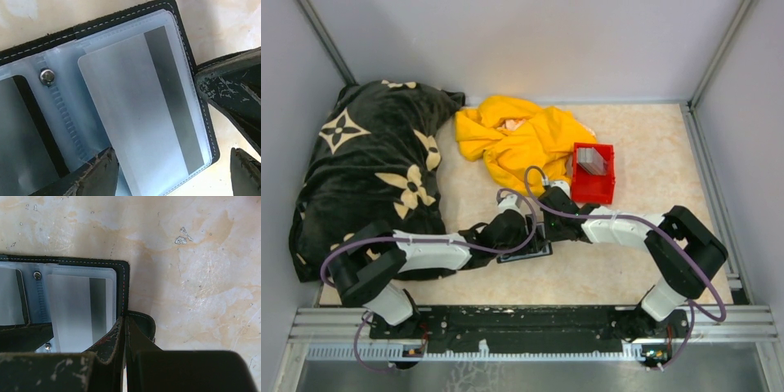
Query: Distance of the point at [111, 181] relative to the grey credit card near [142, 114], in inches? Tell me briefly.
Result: ~1.5 inches
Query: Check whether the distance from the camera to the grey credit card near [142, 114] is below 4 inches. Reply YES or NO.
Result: NO
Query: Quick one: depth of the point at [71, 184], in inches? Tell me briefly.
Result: The camera is 3.8 inches from the point at [71, 184].
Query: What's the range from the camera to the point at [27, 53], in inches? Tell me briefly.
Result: Roughly 5.1 inches from the viewpoint.
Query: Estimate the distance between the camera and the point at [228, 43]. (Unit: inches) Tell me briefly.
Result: It's about 7.1 inches away.
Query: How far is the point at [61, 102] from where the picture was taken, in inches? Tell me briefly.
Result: Around 5.3 inches.
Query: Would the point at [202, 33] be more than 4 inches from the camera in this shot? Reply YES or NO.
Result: YES
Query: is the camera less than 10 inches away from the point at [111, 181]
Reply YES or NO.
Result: YES
